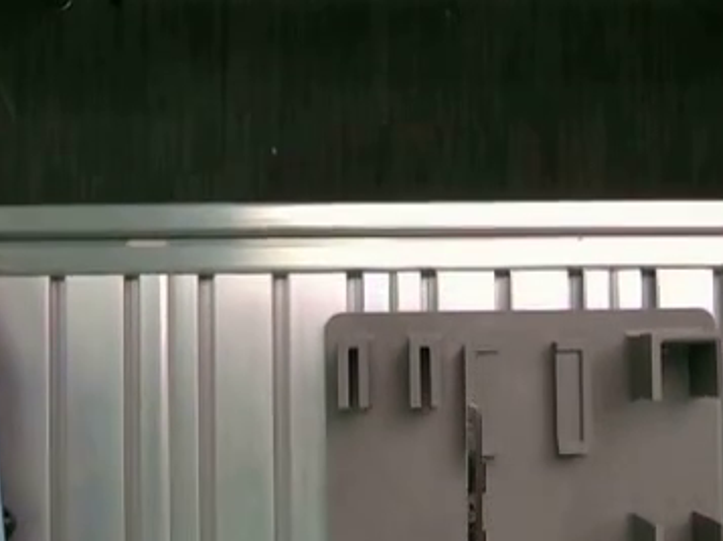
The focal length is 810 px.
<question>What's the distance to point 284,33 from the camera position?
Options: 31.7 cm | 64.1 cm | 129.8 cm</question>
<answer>129.8 cm</answer>
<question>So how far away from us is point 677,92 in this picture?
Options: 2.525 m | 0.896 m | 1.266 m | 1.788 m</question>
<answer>1.266 m</answer>
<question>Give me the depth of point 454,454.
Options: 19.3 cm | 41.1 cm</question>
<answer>41.1 cm</answer>
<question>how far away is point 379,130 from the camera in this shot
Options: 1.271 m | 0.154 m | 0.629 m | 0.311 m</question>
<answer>1.271 m</answer>
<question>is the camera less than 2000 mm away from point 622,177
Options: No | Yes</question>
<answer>Yes</answer>
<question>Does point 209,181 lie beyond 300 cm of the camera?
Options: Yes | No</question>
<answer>No</answer>
